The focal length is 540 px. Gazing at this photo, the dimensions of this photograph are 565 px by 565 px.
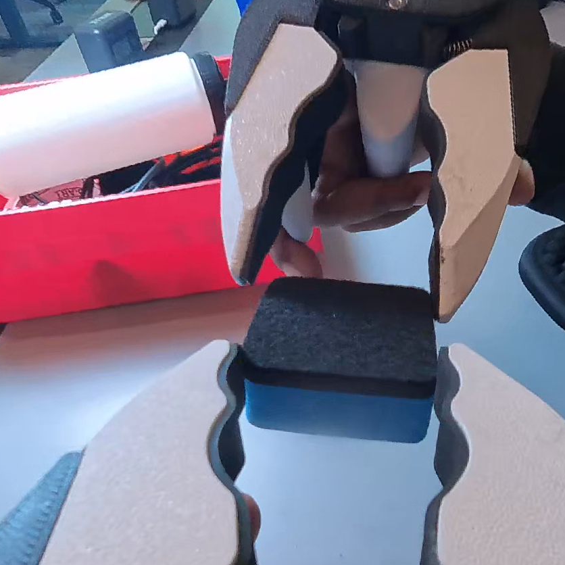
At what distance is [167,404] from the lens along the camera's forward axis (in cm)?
10.3

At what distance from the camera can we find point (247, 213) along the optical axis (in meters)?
0.173

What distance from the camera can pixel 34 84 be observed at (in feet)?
1.789

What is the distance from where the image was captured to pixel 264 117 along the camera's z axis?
189 millimetres

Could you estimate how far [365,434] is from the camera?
0.445 ft

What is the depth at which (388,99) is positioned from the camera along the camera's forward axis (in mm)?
223

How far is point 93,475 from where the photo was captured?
0.281 feet
